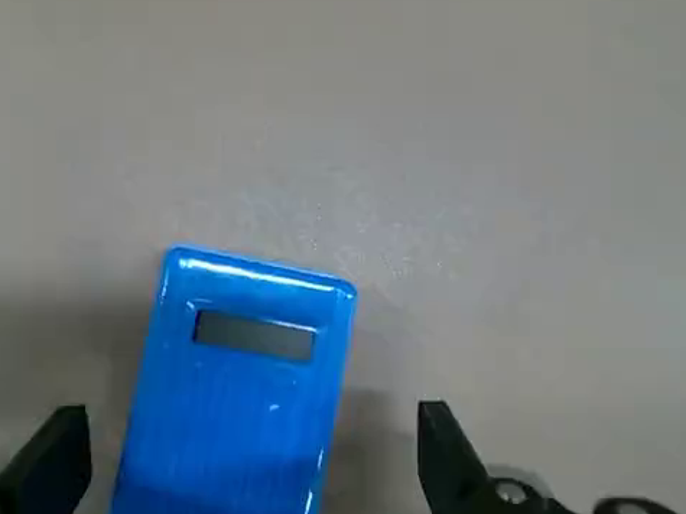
I want to know how far the blue rectangular eraser at (x=239, y=412) is from the camera. In cm, please.
Approximately 14cm
